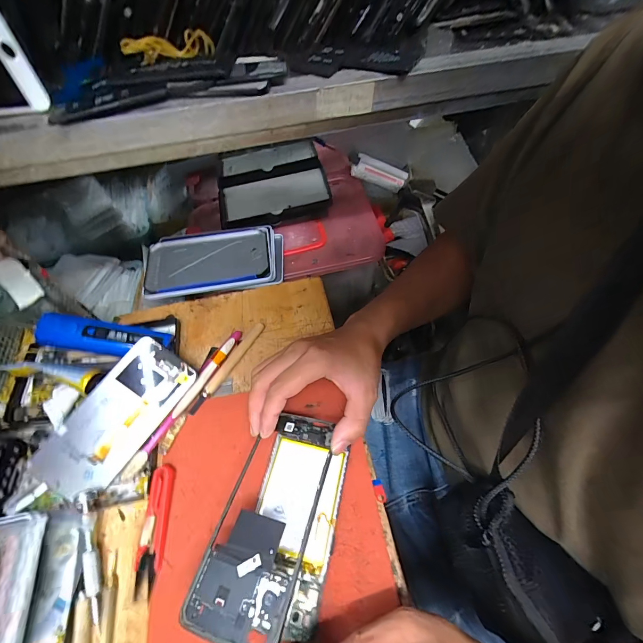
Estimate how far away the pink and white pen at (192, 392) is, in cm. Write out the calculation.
Edges: (238, 330), (144, 453)
Actual span across the view ≈ 17.2 cm
Span in the image = √((238 − 144)² + (453 − 330)²) = 155 px
Focal length ≈ 330 px
Distance = focal length × actual span / span in the image = 330 × 17.2 / 155 = 36.6 cm
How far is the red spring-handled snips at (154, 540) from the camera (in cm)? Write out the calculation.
Edges: (166, 463), (139, 599)
Actual span across the view ≈ 12.6 cm
Span in the image = √((166 − 139)² + (599 − 463)²) = 139 px
Distance = focal length × actual span / span in the image = 330 × 12.6 / 139 = 29.9 cm
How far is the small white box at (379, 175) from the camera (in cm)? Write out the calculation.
Edges: (349, 156), (407, 181)
Actual span across the view ≈ 11.5 cm
Span in the image = √((407 − 349)² + (181 − 156)²) = 63 px
Distance = focal length × actual span / span in the image = 330 × 11.5 / 63 = 60.2 cm
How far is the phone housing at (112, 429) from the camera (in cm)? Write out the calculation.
Edges: (169, 350), (52, 491)
Actual span across the view ≈ 18.6 cm
Span in the image = √((169 − 52)² + (491 − 350)²) = 183 px
Distance = focal length × actual span / span in the image = 330 × 18.6 / 183 = 33.5 cm
